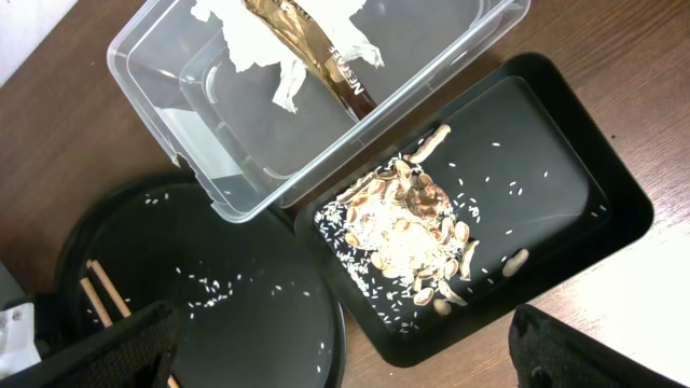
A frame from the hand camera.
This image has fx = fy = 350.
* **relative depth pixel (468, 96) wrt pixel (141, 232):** -80 millimetres
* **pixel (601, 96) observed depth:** 316 millimetres
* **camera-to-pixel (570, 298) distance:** 336 millimetres
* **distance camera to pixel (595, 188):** 323 millimetres
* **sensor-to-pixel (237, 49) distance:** 343 millimetres
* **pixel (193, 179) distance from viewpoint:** 387 millimetres
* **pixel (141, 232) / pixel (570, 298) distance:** 468 millimetres
